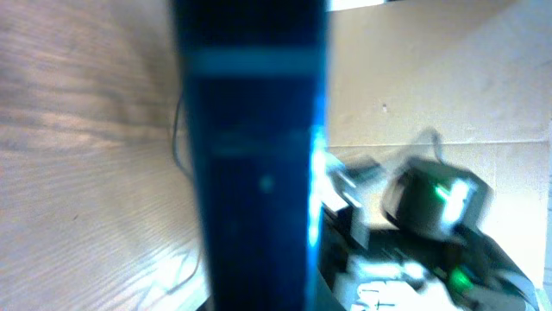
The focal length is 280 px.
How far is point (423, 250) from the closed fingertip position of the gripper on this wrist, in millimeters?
226

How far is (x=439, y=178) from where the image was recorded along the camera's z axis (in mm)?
241

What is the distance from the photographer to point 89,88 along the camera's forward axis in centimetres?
27.1

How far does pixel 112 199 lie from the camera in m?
0.297

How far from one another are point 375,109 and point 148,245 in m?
0.731

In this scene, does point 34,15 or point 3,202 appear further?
point 34,15

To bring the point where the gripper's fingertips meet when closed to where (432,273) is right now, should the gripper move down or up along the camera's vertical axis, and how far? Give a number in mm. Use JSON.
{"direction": "down", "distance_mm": 77}

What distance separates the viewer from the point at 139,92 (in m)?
0.340

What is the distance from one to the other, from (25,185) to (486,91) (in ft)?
3.213

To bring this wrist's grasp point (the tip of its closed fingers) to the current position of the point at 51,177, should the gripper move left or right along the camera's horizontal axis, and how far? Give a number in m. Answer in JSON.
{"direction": "left", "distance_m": 0.190}

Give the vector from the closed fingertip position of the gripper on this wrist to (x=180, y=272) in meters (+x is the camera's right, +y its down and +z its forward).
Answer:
(-0.146, 0.142, 0.325)

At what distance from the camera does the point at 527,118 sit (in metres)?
0.756

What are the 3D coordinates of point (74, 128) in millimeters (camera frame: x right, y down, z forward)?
(-187, -26, 255)

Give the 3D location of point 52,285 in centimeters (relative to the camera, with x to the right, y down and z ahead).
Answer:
(-19.0, 10.9, 23.3)

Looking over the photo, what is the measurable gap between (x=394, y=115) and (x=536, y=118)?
1.188 ft

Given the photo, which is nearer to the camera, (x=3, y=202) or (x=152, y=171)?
(x=3, y=202)

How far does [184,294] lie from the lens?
1.397 ft

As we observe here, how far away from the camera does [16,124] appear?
20.9cm

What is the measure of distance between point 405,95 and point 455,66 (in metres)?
0.152

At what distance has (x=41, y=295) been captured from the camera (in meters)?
0.225

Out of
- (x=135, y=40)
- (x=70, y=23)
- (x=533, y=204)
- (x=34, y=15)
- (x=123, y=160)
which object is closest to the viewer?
(x=34, y=15)

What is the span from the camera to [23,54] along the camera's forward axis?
21.4cm

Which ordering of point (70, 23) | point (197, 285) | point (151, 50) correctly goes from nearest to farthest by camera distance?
point (70, 23), point (151, 50), point (197, 285)

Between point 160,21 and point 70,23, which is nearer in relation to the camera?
point 70,23

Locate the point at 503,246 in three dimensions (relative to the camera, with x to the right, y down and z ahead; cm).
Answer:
(65.0, 26.1, 80.0)

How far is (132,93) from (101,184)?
112 millimetres

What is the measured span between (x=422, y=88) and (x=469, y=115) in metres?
0.150
